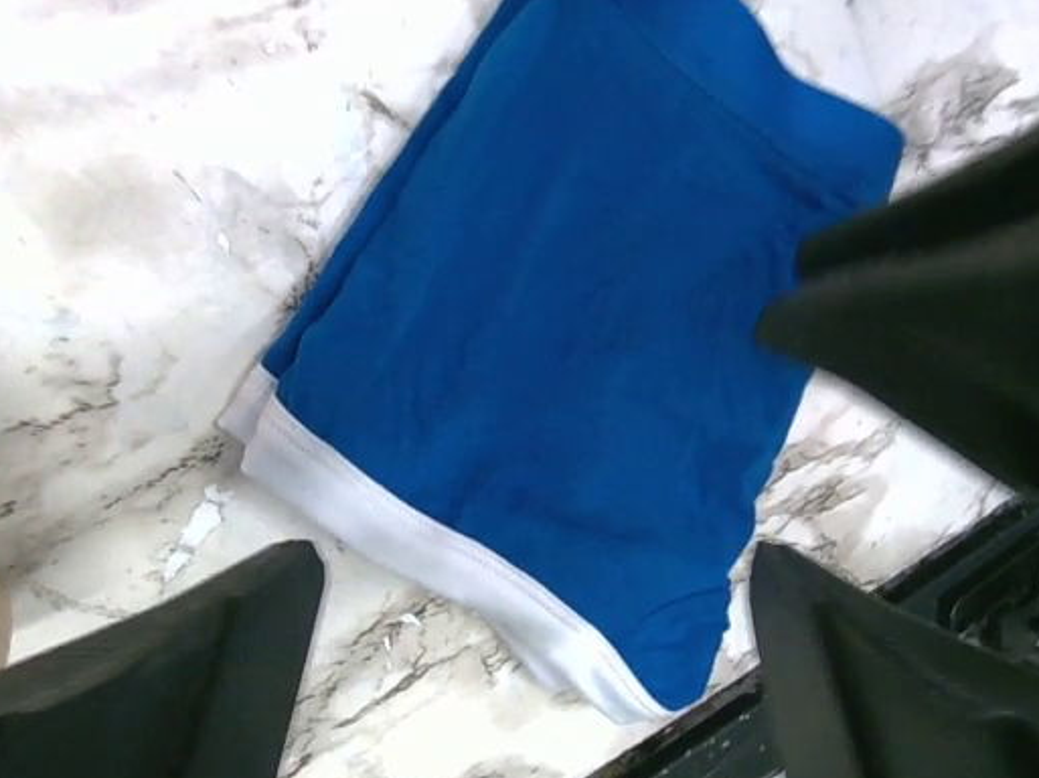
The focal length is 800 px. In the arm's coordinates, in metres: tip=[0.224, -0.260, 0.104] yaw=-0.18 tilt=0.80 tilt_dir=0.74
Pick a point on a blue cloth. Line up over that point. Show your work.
Blue cloth: pixel (517, 345)
Going straight down, the gripper lands at: (379, 463)
Gap right in the image: about 0.044 m
Gap up in the image: about 0.028 m
Image right, in the arm's axes = (cos(yaw), sin(yaw)) = (cos(-0.18), sin(-0.18)) = (0.984, -0.179)
Image up, in the arm's axes = (-sin(yaw), cos(yaw)) = (0.179, 0.984)
Move = gap right * image right + gap up * image up = 0.044 * (0.984, -0.179) + 0.028 * (0.179, 0.984) = (0.048, 0.020) m
Goal = tip + move = (0.224, -0.260) + (0.048, 0.020) = (0.272, -0.240) m
Distance to move = sqrt(0.048^2 + 0.020^2) = 0.052 m
Lined up to begin with (within 0.02 m)? 0.052 >= 0.02, so no
